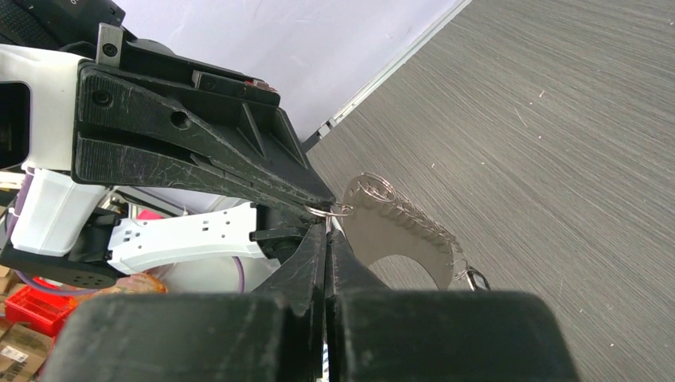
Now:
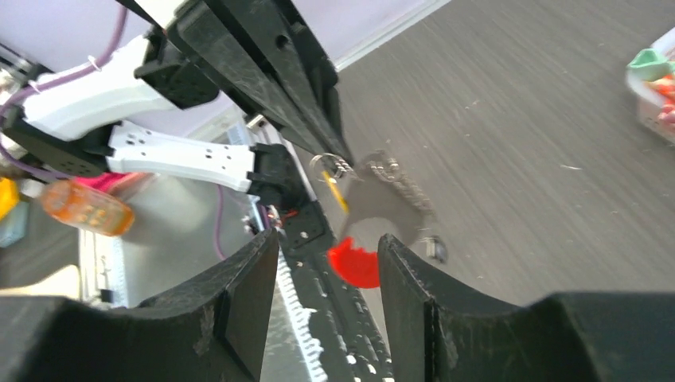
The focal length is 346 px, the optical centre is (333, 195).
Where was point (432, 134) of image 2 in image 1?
[489, 146]
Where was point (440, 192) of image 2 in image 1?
[515, 219]
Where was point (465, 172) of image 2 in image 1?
[546, 186]
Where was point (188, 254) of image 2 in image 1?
hidden
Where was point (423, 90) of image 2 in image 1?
[466, 95]
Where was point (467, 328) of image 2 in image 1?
on the gripper
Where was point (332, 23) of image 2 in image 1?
[349, 50]
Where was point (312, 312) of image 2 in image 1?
out of view
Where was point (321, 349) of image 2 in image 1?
out of view
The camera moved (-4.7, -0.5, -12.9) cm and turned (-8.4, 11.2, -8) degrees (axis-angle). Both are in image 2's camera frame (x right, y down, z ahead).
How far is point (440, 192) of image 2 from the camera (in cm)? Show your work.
In image 1: (515, 219)
Lens distortion: small
Without the rotation = (515, 219) rotated by (8.4, -11.2, 8) degrees = (434, 187)
Shift in x = 434 - 440 = -6 px, too small to triangulate
Estimated depth ≈ 57.0 cm
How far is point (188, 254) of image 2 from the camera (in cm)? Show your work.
In image 1: hidden, so can't triangulate
Estimated depth ≈ 71.1 cm
